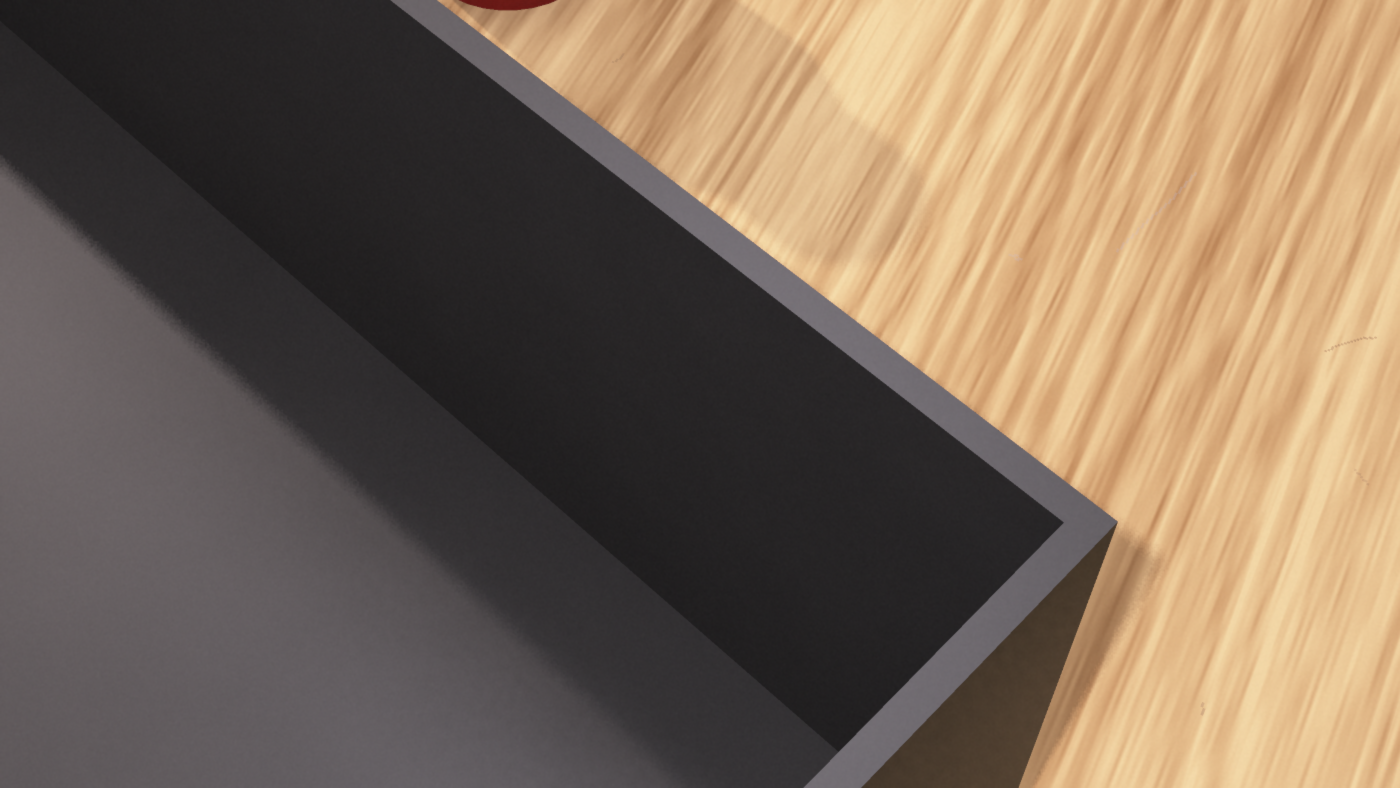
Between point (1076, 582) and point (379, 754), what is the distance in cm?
15.1

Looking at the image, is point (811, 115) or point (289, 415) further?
point (811, 115)

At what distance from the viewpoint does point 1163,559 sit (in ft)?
1.243

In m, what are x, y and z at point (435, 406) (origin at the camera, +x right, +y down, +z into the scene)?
(-0.051, 0.002, 0.392)

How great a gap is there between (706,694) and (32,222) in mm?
171

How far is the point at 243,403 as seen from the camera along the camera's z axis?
392 millimetres

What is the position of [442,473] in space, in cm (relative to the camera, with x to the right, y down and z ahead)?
(-4.8, 1.5, 38.4)

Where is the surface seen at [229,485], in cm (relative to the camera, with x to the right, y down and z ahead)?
(-8.8, 1.7, 38.3)

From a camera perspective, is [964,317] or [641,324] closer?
[641,324]

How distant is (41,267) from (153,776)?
11.4cm

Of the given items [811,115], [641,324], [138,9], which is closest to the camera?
[641,324]

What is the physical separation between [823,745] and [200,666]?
4.38 inches

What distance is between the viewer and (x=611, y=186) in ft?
0.910

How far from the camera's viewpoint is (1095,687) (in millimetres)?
365

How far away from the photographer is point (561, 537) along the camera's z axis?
0.377 meters

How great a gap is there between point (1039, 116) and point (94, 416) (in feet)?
0.667

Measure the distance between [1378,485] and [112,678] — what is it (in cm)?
23.6

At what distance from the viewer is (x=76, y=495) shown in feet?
1.251

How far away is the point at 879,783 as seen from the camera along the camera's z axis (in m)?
0.235

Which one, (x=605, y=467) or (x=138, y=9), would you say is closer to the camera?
(x=605, y=467)

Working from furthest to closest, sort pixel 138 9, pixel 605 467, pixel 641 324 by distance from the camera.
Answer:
pixel 138 9 > pixel 605 467 > pixel 641 324

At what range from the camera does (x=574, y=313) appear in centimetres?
31.5

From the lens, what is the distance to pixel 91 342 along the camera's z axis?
0.399m
